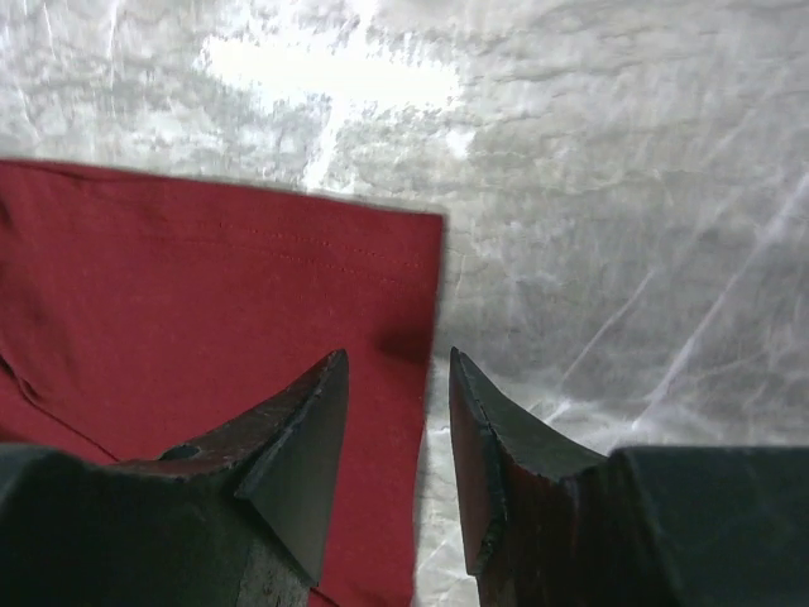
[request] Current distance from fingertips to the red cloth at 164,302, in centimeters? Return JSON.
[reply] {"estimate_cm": 9.5}
